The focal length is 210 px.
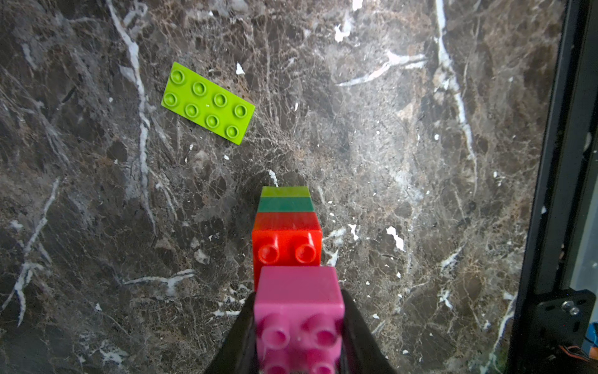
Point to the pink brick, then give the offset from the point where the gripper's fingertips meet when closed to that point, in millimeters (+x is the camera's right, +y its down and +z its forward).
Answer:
(299,291), offset (2, -12, -18)

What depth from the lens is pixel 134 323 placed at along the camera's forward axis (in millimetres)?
223

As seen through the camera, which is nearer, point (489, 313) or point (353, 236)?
point (353, 236)

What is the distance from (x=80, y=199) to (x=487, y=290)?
0.421m

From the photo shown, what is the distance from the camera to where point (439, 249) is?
21.7cm

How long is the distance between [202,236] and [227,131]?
0.099m

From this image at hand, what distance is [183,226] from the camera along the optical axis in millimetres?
195

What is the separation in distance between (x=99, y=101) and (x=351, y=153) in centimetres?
20.6

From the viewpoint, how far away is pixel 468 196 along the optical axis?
0.202 meters

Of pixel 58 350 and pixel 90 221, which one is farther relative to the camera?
pixel 58 350

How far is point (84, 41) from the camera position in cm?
15.2

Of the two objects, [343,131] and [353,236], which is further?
[353,236]

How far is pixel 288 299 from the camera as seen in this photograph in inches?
2.93

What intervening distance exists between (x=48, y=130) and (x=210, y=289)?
186mm

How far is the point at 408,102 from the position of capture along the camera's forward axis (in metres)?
0.175

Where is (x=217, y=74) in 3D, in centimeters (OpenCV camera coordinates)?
(-5.9, -7.8, 16.3)

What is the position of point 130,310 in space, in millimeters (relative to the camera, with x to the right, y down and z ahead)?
(-169, 125, 218)

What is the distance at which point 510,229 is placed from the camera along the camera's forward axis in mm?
215
